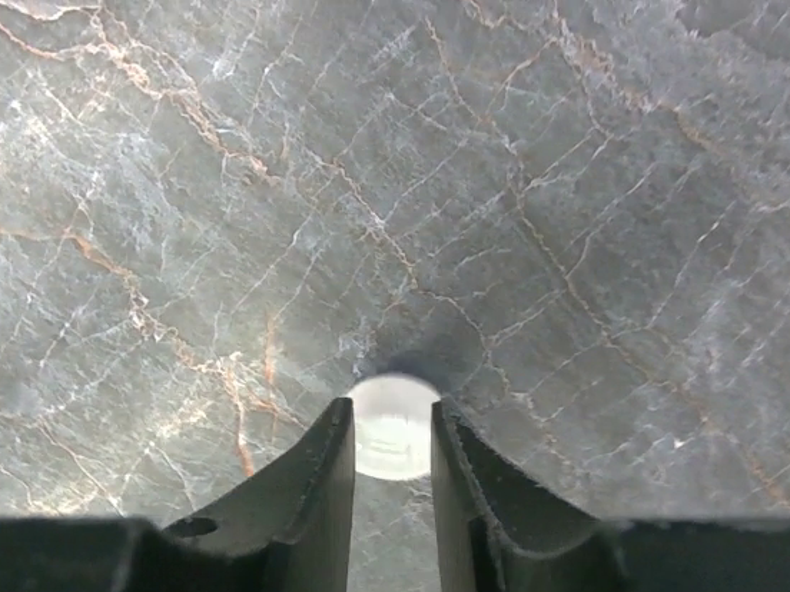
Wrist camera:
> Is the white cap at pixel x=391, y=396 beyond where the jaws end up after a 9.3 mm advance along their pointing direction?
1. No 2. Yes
2
